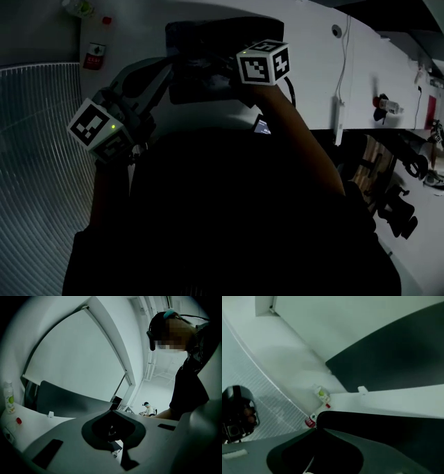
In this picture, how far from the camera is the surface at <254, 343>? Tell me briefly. The scene depth at the surface at <254, 343> is 0.364 m.
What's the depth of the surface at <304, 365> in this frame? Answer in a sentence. From the viewpoint of this photo, the surface at <304, 365> is 0.582 m away.
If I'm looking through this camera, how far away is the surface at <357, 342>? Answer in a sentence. The camera sees the surface at <357, 342> at a depth of 0.255 m.
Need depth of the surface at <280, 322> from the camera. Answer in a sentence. Along the camera's viewing axis, the surface at <280, 322> is 0.490 m out.
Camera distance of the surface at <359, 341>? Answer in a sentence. The image puts the surface at <359, 341> at a depth of 0.249 m.
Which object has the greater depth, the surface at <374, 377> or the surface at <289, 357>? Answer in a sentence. Comparing how far the surface at <374, 377> and the surface at <289, 357> are from the camera, the farther is the surface at <289, 357>.
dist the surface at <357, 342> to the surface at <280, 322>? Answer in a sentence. distance from the surface at <357, 342> to the surface at <280, 322> is roughly 0.719 m
